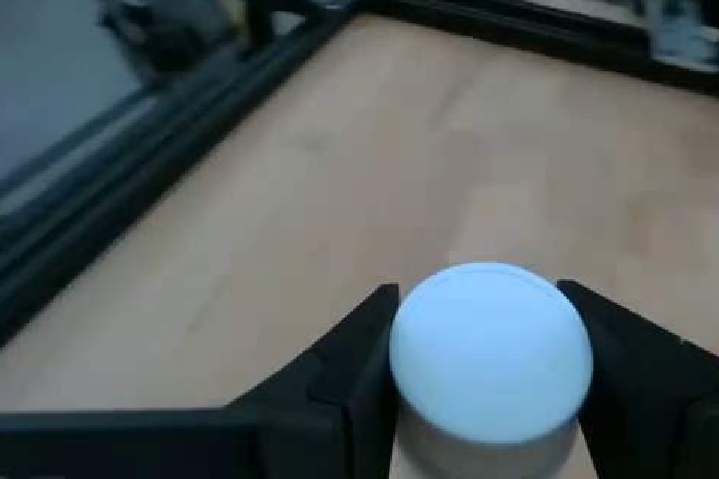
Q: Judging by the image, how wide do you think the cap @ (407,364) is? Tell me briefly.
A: A grasp on the cap @ (407,364) requires a jaw opening of about 3.3 cm.
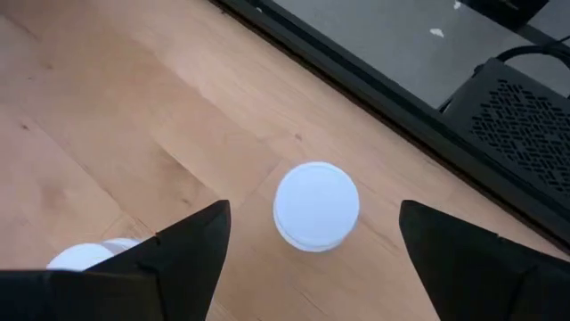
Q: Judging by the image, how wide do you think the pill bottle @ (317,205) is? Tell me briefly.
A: A grasp on the pill bottle @ (317,205) requires a jaw opening of about 3.5 cm.
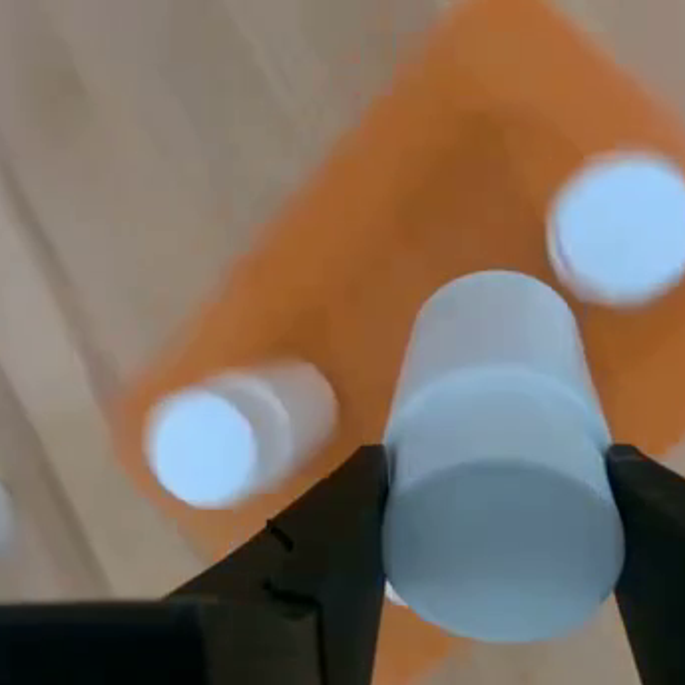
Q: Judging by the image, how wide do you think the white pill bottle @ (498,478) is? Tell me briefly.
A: A grasp on the white pill bottle @ (498,478) requires a jaw opening of about 3.2 cm.
